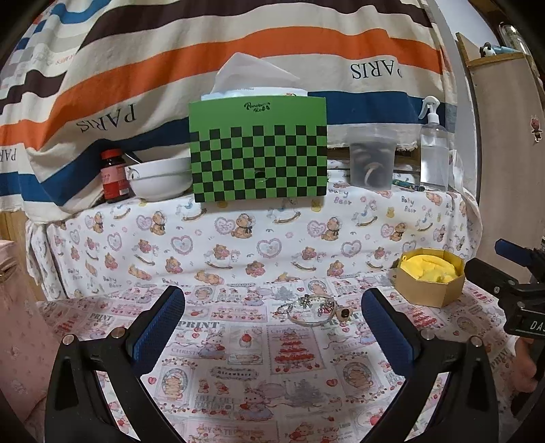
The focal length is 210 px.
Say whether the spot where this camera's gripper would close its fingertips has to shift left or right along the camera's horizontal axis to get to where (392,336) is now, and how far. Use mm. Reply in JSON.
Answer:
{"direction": "right", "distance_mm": 50}

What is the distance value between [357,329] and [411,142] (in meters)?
0.357

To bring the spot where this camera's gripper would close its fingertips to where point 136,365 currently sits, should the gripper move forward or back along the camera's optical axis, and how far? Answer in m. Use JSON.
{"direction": "back", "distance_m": 0.080}

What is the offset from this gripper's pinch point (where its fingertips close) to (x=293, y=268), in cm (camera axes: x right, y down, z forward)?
(3.5, 2.8, 19.2)

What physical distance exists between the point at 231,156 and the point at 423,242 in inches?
14.65

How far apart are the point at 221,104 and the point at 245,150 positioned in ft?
0.218

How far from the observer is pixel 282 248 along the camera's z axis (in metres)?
0.309

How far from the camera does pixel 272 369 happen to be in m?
0.169

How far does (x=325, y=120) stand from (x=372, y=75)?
20.9 cm

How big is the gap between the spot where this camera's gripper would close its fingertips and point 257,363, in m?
0.112

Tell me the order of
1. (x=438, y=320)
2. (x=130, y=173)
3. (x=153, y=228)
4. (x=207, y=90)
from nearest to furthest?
(x=438, y=320) < (x=130, y=173) < (x=153, y=228) < (x=207, y=90)

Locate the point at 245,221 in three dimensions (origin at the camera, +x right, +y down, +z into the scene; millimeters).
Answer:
(-36, -9, 292)

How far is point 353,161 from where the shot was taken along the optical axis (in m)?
0.327

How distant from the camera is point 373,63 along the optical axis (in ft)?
0.894

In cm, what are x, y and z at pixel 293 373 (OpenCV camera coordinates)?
(2.1, 13.9, 16.4)

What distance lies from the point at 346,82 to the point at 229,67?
0.228 meters

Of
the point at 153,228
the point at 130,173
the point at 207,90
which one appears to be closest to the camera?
the point at 130,173

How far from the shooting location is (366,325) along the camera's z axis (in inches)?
8.40

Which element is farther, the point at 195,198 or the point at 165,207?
the point at 165,207

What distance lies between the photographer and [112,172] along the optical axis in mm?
291

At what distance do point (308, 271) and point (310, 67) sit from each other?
0.358m

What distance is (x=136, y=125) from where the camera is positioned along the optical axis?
0.279 m

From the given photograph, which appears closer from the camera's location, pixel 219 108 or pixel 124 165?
pixel 219 108

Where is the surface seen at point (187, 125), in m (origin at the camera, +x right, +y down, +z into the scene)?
(-0.158, -0.193, 0.339)

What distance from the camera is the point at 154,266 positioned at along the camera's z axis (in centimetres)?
30.4

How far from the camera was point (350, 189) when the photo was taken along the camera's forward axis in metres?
0.300
